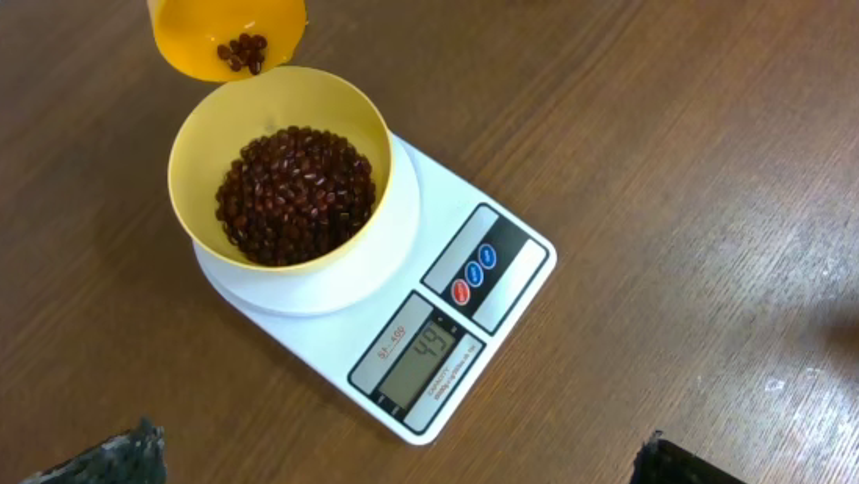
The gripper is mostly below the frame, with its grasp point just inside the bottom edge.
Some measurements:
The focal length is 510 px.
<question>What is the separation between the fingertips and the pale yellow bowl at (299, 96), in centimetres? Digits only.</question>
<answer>25.6</answer>
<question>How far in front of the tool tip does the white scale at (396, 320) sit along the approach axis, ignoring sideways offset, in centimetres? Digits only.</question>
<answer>19.6</answer>
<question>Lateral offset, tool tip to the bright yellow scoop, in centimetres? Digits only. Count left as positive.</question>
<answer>9.0</answer>
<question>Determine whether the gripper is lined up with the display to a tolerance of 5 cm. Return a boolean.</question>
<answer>False</answer>
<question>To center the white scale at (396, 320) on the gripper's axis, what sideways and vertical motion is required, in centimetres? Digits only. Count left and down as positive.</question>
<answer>0.6, 8.4</answer>
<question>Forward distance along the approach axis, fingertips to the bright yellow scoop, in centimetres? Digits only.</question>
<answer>17.2</answer>
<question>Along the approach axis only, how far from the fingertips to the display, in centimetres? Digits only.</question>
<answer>18.8</answer>
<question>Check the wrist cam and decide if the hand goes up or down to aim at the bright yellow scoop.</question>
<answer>up</answer>
